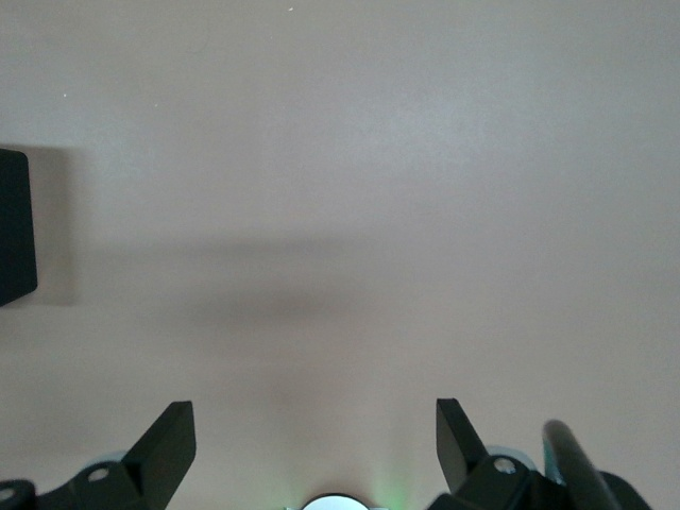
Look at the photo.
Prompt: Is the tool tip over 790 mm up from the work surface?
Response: no

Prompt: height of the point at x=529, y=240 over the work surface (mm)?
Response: 0 mm

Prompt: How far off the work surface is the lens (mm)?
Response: 624 mm

